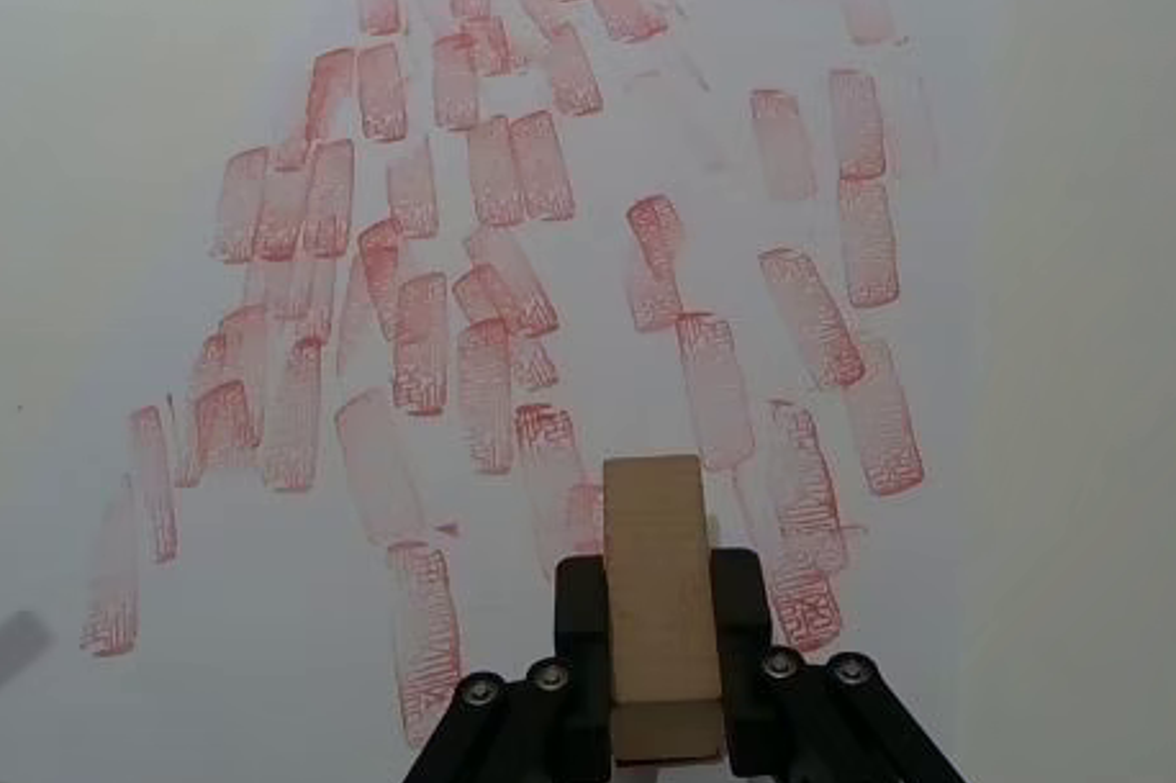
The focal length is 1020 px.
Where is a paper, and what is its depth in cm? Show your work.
Pixel: (602, 175)
Edge pixels: (104, 350), (968, 399)
Apparent size = √((968 - 104)² + (399 - 350)²) = 865 px
True size ≈ 20.8 cm
Depth = focal length · true size / apparent size = 1020 · 20.8 / 865 = 24.5 cm
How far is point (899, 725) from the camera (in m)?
0.14
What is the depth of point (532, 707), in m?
0.14
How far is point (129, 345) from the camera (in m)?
0.25
